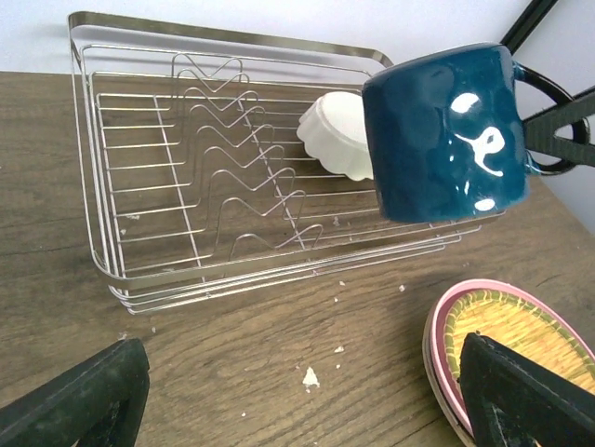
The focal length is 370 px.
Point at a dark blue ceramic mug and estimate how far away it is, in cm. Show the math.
Position in the image: (451, 158)
Edges: (450, 49), (478, 216)
Size in pixels = sqrt((478 - 450)^2 + (216 - 49)^2) = 169 px
Actual size ≈ 8.4 cm
Depth = focal length * actual size / size in pixels = 370 * 8.4 / 169 = 18.4 cm
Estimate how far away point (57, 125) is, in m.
0.41
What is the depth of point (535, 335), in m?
0.39
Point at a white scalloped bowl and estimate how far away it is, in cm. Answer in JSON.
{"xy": [331, 130], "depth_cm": 45.1}
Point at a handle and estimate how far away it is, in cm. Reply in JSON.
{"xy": [525, 74], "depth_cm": 19.8}
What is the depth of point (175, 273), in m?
0.23
